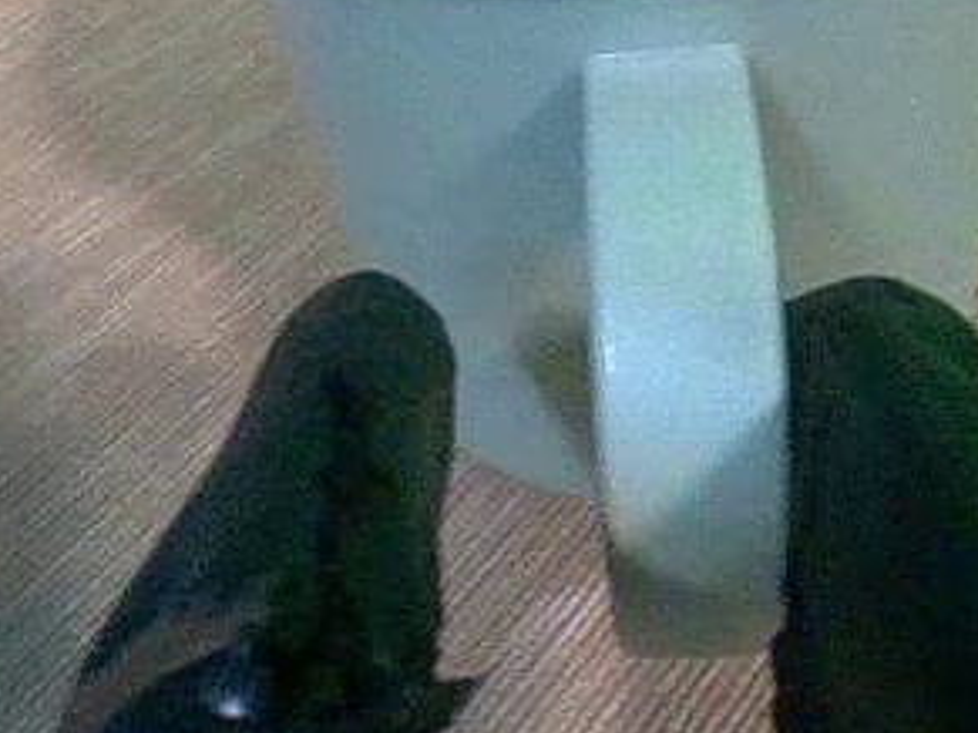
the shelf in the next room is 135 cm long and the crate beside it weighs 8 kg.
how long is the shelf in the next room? 135 cm
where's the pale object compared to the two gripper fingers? the pale object is between the two gripper fingers.
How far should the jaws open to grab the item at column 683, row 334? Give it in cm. 1.2
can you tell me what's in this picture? two dark gripper fingers are on either side of a long whitish object, with a flat grey surface and a streaky brown wood-like surface behind them.
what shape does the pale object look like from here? a long, slightly curved strip
